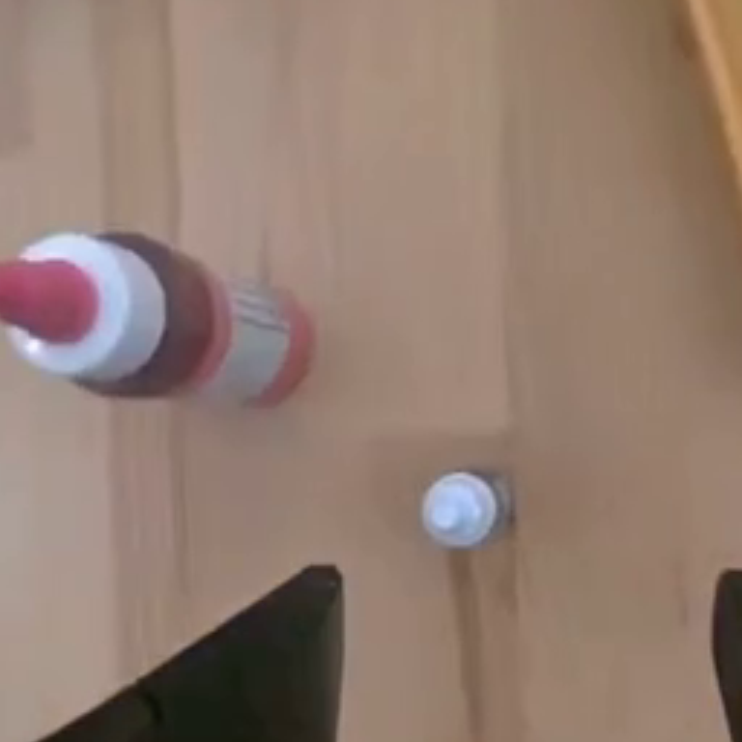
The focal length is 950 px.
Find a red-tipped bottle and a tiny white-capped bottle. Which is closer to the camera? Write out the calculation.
Red-tipped bottle: at (152, 317), depth: about 18.4 cm
Tiny white-capped bottle: at (465, 508), depth: about 22.3 cm
Comparison: 18.4 < 22.3
Closer to the camera: red-tipped bottle
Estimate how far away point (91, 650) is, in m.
0.284
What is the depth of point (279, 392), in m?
0.260
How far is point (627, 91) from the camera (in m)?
0.248
